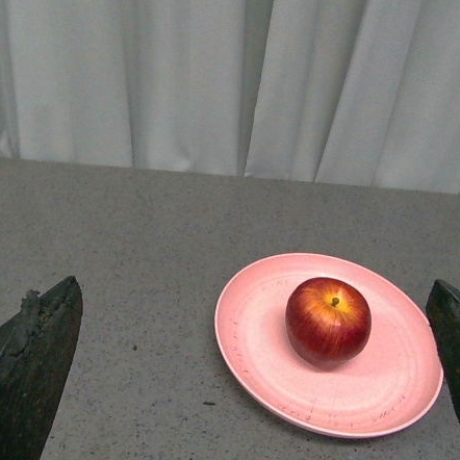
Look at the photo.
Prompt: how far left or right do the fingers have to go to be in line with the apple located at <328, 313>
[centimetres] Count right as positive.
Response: 9.4

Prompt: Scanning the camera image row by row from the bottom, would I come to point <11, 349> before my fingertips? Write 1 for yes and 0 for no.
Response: 1

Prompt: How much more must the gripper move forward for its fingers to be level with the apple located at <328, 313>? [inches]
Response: 7.9

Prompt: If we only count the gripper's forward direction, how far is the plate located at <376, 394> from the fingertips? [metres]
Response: 0.171

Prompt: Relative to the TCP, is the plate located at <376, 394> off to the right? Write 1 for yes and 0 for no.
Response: 1

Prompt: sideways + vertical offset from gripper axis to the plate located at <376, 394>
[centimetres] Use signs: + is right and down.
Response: [14.3, 26.9]

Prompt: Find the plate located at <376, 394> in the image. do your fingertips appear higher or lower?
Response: higher

